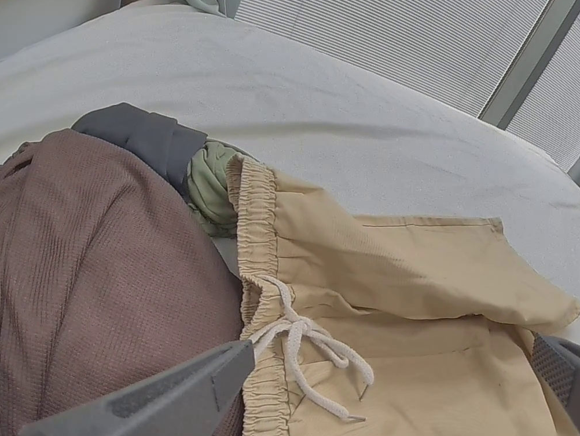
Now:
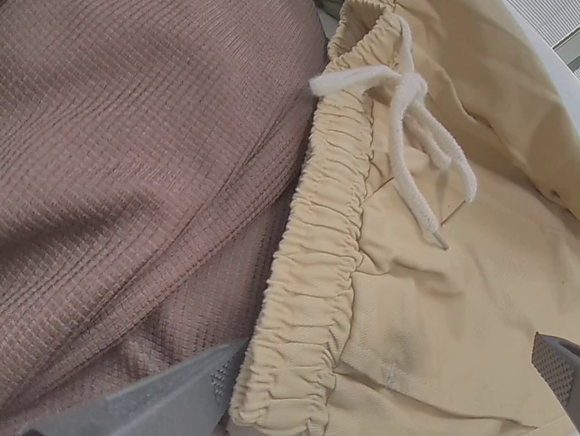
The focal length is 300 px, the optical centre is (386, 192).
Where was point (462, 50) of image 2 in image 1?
[337, 274]
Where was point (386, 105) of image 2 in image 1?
[287, 348]
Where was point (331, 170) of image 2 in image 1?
[261, 412]
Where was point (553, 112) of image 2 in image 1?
[428, 289]
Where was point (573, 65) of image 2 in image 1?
[507, 118]
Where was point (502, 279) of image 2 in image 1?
[427, 417]
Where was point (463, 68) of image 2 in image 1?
[343, 285]
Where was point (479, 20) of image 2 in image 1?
[340, 252]
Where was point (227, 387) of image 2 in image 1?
out of view
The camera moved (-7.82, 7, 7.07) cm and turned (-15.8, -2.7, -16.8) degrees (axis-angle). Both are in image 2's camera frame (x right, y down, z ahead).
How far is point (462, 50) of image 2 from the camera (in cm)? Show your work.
In image 1: (337, 274)
Lens distortion: too large to triangulate
Depth ≈ 16.1 cm
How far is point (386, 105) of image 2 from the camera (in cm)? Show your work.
In image 1: (287, 348)
Lens distortion: too large to triangulate
Depth ≈ 13.8 cm
